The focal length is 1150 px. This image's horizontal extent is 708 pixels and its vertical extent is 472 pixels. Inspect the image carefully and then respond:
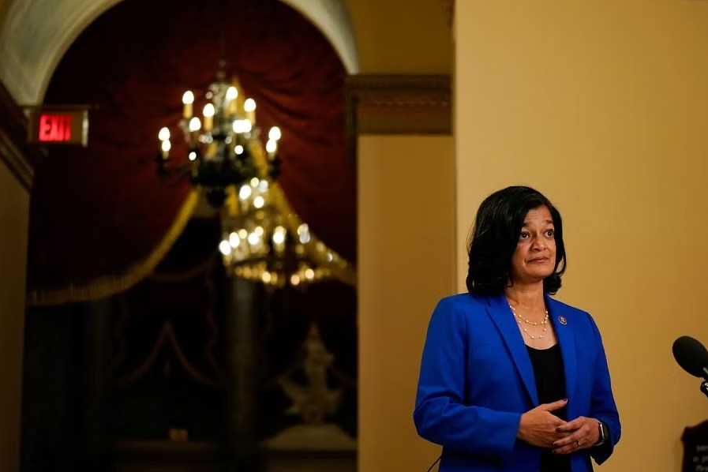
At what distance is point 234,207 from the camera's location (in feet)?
44.1

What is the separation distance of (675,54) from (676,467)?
186 centimetres

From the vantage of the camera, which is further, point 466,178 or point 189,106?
point 189,106

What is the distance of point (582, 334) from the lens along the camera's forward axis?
131 inches

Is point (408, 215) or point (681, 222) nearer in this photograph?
point (681, 222)

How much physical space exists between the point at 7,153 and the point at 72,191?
5.38 feet

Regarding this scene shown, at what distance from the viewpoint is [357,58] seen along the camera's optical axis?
895 centimetres

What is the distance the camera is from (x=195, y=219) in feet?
47.4

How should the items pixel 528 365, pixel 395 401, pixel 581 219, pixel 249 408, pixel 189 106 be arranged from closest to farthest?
pixel 528 365, pixel 581 219, pixel 395 401, pixel 189 106, pixel 249 408

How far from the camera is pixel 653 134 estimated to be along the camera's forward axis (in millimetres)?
5188

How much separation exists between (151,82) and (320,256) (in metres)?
2.91

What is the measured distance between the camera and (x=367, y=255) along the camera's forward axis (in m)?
8.39

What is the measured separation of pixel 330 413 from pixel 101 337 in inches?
120

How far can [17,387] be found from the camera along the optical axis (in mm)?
9444

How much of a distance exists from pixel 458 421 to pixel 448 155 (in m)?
5.61

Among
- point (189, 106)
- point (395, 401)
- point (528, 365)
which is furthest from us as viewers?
point (189, 106)

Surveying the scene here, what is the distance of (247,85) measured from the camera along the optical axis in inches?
448

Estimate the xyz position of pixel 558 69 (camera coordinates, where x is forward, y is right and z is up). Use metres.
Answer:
(5.22, 0.93, 0.76)

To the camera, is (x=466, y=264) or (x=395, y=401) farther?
(x=395, y=401)

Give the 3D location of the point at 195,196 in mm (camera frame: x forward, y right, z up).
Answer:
(11171, -1547, 381)

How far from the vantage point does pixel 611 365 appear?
16.5 feet

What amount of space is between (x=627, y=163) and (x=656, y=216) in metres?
0.27

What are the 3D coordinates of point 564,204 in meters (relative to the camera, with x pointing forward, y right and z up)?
(5.11, 0.94, 0.14)
